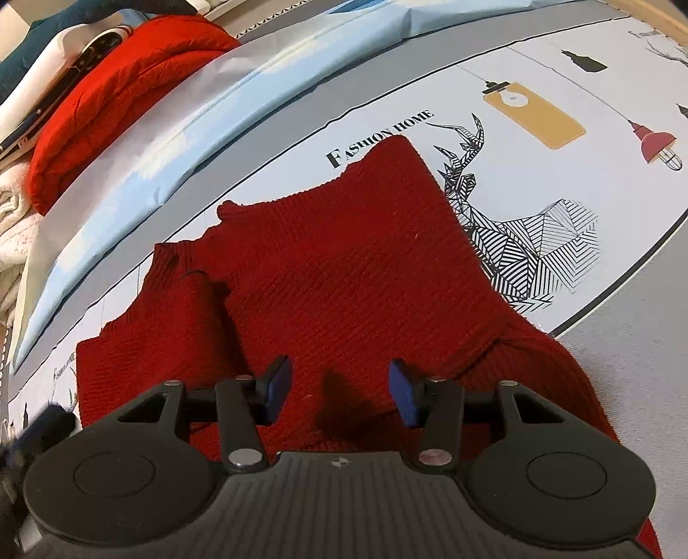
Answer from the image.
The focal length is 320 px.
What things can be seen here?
A dark red knitted garment, a printed cover, a light blue and white strip of material, a pile of folded fabrics and a black gripper with blue tips.
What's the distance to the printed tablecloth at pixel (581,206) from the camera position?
20.1 centimeters.
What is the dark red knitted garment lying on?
It is lying on a grey and white surface printed with drawings.
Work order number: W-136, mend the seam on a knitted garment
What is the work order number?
W-136
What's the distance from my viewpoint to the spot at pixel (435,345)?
16.9 centimeters.
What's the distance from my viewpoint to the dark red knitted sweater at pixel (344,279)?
22.7 centimeters.
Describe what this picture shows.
A black gripper with blue tips is over a dark red ribbed garment spread on a printed surface, with folded fabrics piled in the upper left corner.
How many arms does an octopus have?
An octopus has eight arms.
